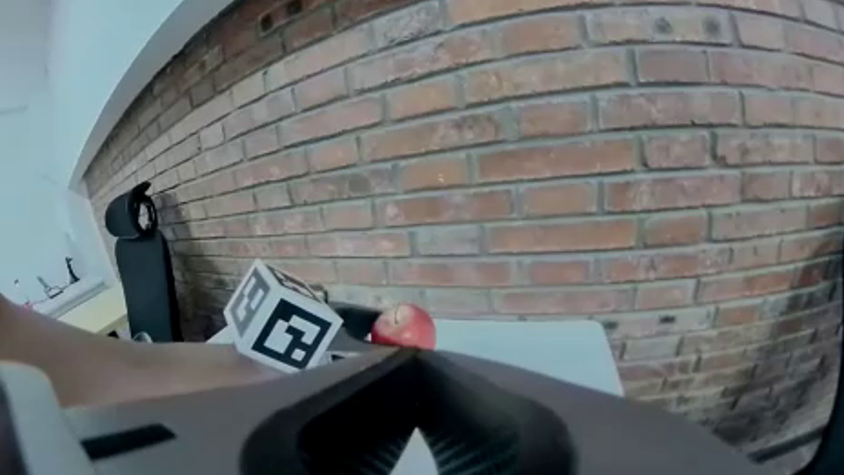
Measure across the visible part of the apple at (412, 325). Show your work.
Physical span ~ 7.5 cm
Opposite edges: (373, 322), (436, 328)
Span in the image = sqrt((436 - 373)**2 + (328 - 322)**2) = 63 px
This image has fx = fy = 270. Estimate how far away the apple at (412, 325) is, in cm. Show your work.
Depth = focal length * physical span / span in the image = 270 * 7.5 / 63 = 32.1 cm
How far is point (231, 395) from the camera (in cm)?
5.9
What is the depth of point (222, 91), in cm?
48.0
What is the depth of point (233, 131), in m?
0.503
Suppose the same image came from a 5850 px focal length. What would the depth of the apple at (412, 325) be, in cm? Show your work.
Depth = focal length * physical span / span in the image = 5850 * 7.5 / 63 = 696.4 cm
